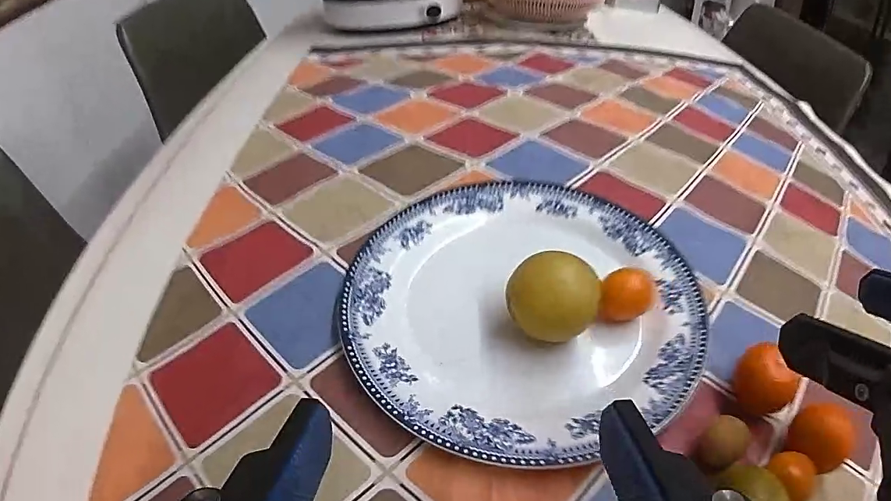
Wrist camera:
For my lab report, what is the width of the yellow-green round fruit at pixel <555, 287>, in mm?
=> 47 mm
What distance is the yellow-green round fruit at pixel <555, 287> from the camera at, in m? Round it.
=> 0.23 m
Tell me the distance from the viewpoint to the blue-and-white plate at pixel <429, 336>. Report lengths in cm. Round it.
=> 27 cm
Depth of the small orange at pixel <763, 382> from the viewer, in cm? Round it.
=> 21 cm
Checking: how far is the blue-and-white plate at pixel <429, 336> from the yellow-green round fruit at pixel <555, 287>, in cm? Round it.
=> 8 cm
